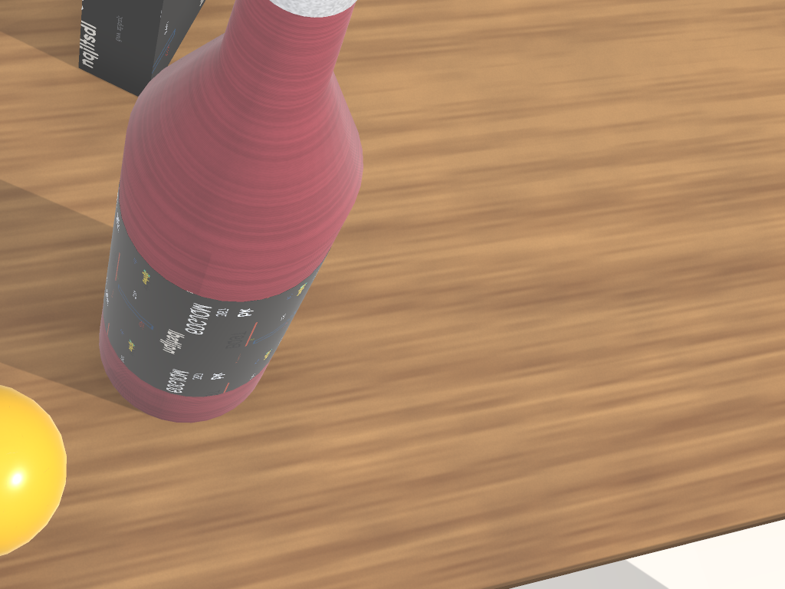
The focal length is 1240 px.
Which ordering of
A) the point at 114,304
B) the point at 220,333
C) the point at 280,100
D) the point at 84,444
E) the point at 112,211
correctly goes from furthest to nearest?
the point at 112,211 → the point at 84,444 → the point at 114,304 → the point at 220,333 → the point at 280,100

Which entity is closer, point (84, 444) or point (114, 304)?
point (114, 304)

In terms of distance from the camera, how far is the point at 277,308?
17.14 inches

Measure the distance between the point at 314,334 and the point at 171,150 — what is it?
8.84 inches

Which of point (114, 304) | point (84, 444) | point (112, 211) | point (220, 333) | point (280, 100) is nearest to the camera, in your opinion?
point (280, 100)

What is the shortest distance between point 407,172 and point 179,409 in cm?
17.6

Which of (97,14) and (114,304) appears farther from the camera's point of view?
(97,14)

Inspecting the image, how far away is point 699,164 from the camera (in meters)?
0.674

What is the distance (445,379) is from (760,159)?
23.3 centimetres

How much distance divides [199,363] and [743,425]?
29.2 cm

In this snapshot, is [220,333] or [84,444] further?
[84,444]

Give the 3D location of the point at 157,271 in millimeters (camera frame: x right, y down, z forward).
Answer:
(-78, -7, 411)

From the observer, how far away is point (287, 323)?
0.474 meters

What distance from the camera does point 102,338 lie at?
532 millimetres

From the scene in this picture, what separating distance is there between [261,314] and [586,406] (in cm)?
22.5

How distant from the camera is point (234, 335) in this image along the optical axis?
447mm

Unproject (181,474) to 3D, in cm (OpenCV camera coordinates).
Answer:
(-9.2, 7.8, 54.0)

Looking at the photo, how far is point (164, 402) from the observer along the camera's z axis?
52.3 cm

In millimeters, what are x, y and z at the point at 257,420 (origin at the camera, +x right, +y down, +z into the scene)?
(-60, 57, 558)

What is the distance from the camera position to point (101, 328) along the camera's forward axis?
1.740 feet

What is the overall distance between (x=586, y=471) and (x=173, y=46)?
28.4 centimetres

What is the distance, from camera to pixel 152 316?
0.445 m

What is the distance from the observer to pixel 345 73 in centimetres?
63.7
